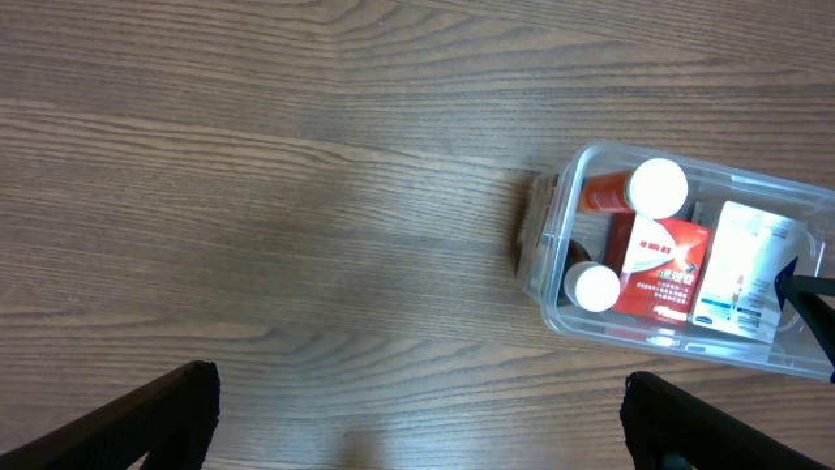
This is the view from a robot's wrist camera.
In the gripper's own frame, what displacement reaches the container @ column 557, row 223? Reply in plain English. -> It's 95 mm right, 48 mm down and 194 mm forward.
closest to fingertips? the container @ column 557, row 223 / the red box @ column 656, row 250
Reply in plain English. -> The container is the nearer one.
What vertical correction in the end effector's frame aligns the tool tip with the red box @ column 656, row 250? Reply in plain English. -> The gripper's vertical error to the red box @ column 656, row 250, expressed in its own frame, is 92 mm down.
